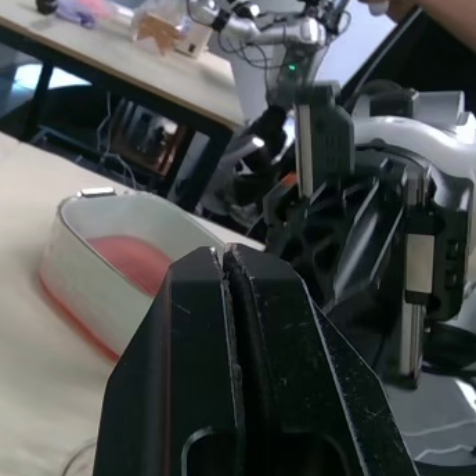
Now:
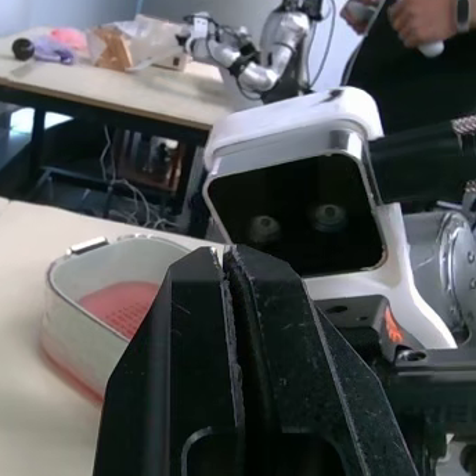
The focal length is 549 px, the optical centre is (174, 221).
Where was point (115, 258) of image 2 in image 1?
[121, 210]
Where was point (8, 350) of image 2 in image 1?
[6, 275]
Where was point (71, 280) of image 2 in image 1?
[78, 220]
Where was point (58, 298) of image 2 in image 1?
[66, 230]
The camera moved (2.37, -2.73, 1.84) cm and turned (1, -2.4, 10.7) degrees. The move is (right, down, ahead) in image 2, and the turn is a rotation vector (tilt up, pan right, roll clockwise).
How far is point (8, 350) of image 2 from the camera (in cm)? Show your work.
Same point in image 1: (6, 275)
Lens distortion: small
Without the rotation = (6, 275) rotated by (-1, 2.4, -10.7) degrees = (44, 312)
Parallax in y = 312 − 350 = -38 px
Pixels from centre = 312 − 221 = 91 px
Depth = (focal length × move down − pixels from centre × move ahead) / parallax = (549 × (-2.73) − 91 × 1.84) / (-38) = (-1498.77 − 167.44) / (-38) = -1666.21 / (-38) = 43.8 cm
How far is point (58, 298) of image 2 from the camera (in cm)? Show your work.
Same point in image 1: (66, 230)
Lens distortion: small
Without the rotation = (66, 230) rotated by (-1, 2.4, -10.7) degrees = (94, 257)
Parallax in y = 257 − 298 = -41 px
Pixels from centre = 257 − 221 = 36 px
Depth = (focal length × move down − pixels from centre × move ahead) / parallax = (549 × (-2.73) − 36 × 1.84) / (-41) = (-1498.77 − 66.24) / (-41) = -1565.01 / (-41) = 38.2 cm
